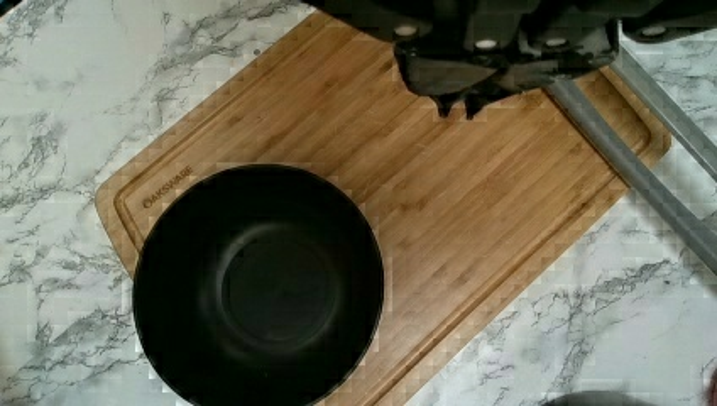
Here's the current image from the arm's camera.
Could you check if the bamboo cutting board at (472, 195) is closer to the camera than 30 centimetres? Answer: No.
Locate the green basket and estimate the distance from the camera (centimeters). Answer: Not visible.
